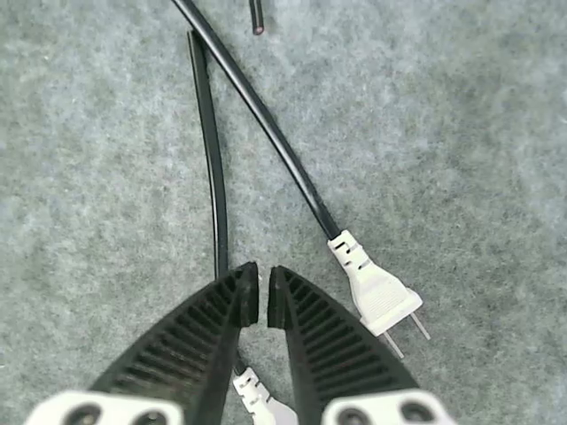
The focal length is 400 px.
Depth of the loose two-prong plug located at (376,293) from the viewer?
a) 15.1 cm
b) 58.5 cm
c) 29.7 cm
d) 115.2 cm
a
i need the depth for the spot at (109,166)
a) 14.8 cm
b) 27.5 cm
a
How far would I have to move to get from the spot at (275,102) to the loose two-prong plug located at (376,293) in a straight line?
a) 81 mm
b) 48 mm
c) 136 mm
a
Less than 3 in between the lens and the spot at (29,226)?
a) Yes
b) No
b
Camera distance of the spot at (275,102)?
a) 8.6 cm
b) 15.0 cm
b
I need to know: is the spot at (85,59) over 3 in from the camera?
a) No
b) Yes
b
